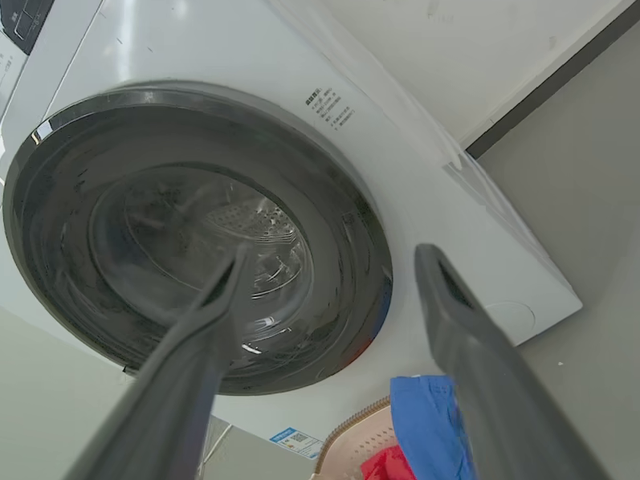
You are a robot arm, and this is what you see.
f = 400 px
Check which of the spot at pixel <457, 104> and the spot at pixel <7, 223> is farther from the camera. the spot at pixel <457, 104>
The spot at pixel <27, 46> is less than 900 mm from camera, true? yes
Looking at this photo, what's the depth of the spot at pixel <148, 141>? 409 mm
